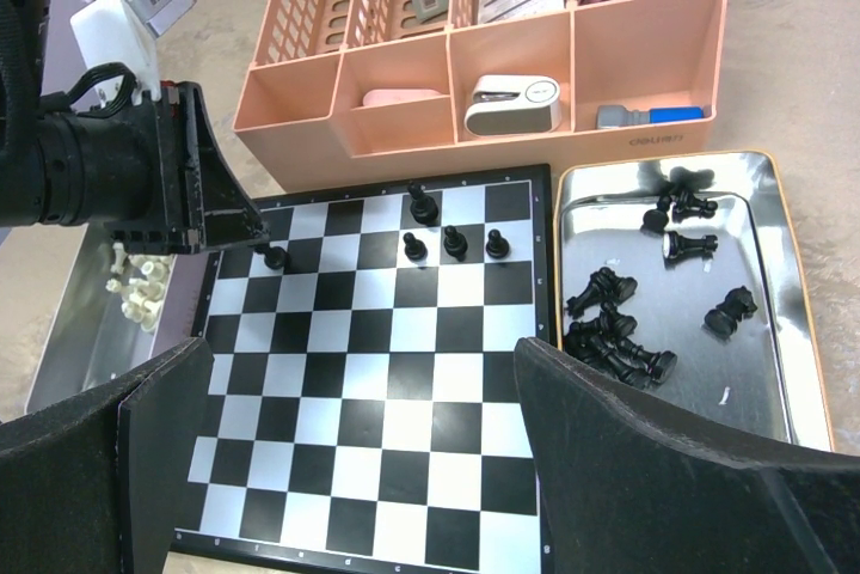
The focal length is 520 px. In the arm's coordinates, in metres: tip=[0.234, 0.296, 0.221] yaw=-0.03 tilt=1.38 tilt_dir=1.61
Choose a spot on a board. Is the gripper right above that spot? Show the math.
Board: pixel (362, 472)
Going straight down, the gripper lands at: (477, 457)
Offset right in the picture ≈ -0.074 m
Offset up in the picture ≈ -0.005 m
Picture right, in the arm's axes = (cos(yaw), sin(yaw)) = (cos(-0.03), sin(-0.03)) = (1.000, -0.030)
Picture up, in the arm's axes = (-sin(yaw), cos(yaw)) = (0.030, 1.000)
Move = offset right * picture right + offset up * picture up = -0.074 * (1.000, -0.030) + (-0.005) * (0.030, 1.000) = (-0.074, -0.003) m
Goal = tip + move = (0.234, 0.296) + (-0.074, -0.003) = (0.160, 0.293) m
Distance to move = sqrt((-0.074)^2 + (-0.003)^2) = 0.074 m
Lined up (within 0.02 m)? 0.074 >= 0.02, so no
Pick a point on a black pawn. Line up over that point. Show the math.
Black pawn: pixel (496, 248)
Going straight down, the gripper lands at: (477, 457)
Offset right in the picture ≈ 0.027 m
Offset up in the picture ≈ 0.134 m
Picture right, in the arm's axes = (cos(yaw), sin(yaw)) = (cos(-0.03), sin(-0.03)) = (1.000, -0.030)
Picture up, in the arm's axes = (-sin(yaw), cos(yaw)) = (0.030, 1.000)
Move = offset right * picture right + offset up * picture up = 0.027 * (1.000, -0.030) + 0.134 * (0.030, 1.000) = (0.031, 0.133) m
Goal = tip + move = (0.234, 0.296) + (0.031, 0.133) = (0.265, 0.429) m
Distance to move = sqrt(0.031^2 + 0.133^2) = 0.137 m
Lined up already (within 0.02 m)? 0.137 >= 0.02, so no
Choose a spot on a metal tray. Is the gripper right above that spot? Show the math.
Metal tray: pixel (745, 382)
Going straight down, the gripper lands at: (477, 457)
Offset right in the picture ≈ 0.152 m
Offset up in the picture ≈ 0.034 m
Picture right, in the arm's axes = (cos(yaw), sin(yaw)) = (cos(-0.03), sin(-0.03)) = (1.000, -0.030)
Picture up, in the arm's axes = (-sin(yaw), cos(yaw)) = (0.030, 1.000)
Move = offset right * picture right + offset up * picture up = 0.152 * (1.000, -0.030) + 0.034 * (0.030, 1.000) = (0.153, 0.029) m
Goal = tip + move = (0.234, 0.296) + (0.153, 0.029) = (0.387, 0.325) m
Distance to move = sqrt(0.153^2 + 0.029^2) = 0.156 m
Lined up (within 0.02 m)? 0.156 >= 0.02, so no
